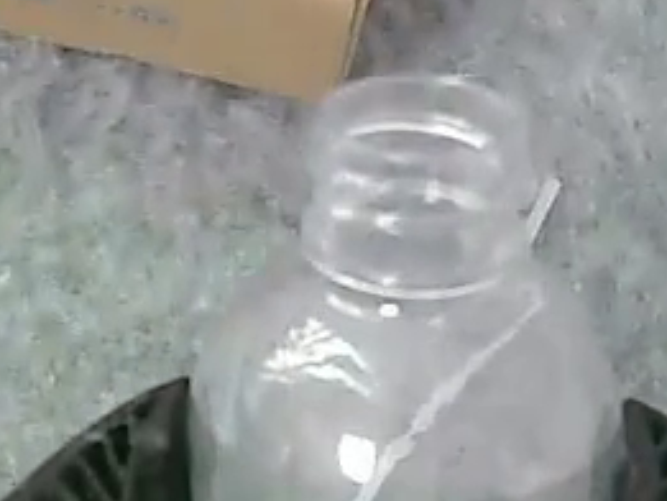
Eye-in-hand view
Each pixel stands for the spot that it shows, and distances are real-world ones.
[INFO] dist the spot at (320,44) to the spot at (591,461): 119 mm.
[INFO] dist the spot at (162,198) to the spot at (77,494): 139 mm.
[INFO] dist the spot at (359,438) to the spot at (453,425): 10 mm.
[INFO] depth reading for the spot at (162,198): 248 mm.
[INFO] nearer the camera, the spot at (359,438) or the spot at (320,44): The spot at (359,438).
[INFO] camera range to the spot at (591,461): 124 mm.
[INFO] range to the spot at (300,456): 122 mm.
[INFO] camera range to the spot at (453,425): 121 mm.
